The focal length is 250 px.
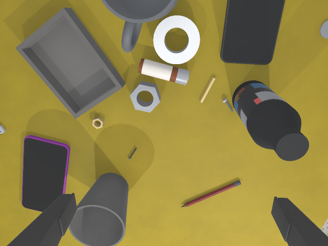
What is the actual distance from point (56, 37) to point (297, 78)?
13.51 inches

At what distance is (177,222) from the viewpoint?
1.569 ft

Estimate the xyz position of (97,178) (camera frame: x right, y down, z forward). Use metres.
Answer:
(-0.116, 0.097, 0.443)

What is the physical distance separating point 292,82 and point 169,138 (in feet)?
0.657

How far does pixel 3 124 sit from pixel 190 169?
317 mm

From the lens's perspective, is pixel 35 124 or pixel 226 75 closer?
pixel 226 75

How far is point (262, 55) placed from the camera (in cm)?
34.2

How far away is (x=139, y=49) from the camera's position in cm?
35.5

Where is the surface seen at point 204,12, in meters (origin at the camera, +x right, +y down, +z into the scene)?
(0.053, -0.145, 0.332)

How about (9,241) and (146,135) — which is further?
(9,241)

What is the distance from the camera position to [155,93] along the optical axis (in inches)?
14.09

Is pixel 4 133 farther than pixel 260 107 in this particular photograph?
Yes

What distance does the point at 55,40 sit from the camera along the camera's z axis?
0.353m

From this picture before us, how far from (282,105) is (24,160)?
40.6 centimetres

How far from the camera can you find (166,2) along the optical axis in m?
0.326

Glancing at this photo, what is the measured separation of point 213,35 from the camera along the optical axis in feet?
1.124

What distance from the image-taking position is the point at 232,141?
1.326 ft
